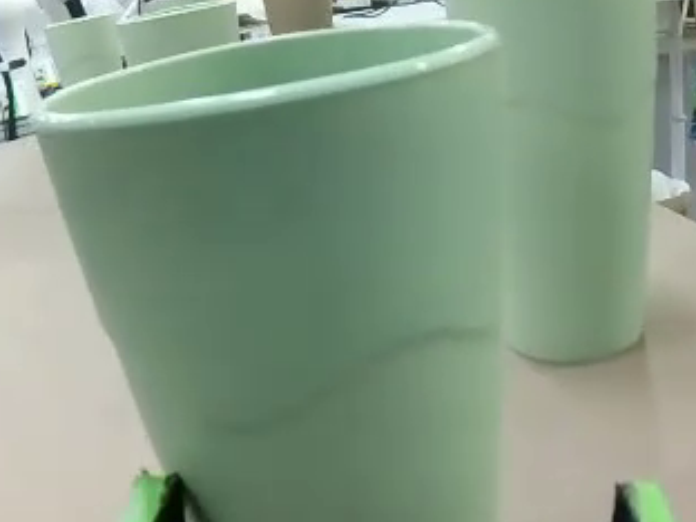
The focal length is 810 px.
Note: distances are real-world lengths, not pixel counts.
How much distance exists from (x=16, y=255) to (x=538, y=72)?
460 mm

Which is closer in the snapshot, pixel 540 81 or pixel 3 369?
pixel 540 81

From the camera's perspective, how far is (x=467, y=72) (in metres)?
0.110

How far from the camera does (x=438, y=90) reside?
105mm

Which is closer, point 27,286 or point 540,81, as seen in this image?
point 540,81

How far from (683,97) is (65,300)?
238.8 cm

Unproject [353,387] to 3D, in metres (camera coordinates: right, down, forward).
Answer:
(0.001, 0.020, 0.123)

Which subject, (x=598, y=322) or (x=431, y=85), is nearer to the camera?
(x=431, y=85)

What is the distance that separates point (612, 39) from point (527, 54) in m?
0.033

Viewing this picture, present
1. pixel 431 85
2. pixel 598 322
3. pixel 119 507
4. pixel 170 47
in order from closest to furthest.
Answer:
pixel 431 85 < pixel 119 507 < pixel 598 322 < pixel 170 47

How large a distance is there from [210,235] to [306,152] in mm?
17

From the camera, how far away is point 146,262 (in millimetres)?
112

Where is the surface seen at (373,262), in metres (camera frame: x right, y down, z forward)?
(0.004, 0.000, 0.110)

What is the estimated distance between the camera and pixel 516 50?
0.963 ft

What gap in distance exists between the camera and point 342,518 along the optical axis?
13.6 centimetres

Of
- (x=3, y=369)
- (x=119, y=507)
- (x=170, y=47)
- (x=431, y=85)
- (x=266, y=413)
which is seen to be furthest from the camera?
(x=170, y=47)

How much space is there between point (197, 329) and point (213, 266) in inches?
0.51

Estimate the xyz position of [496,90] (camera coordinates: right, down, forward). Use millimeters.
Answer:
(23, -26, 119)

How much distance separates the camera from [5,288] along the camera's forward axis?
21.14 inches

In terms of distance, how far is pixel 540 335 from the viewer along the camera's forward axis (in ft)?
1.140

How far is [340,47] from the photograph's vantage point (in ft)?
0.574

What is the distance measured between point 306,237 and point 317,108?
18 millimetres

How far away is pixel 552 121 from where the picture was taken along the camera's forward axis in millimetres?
300
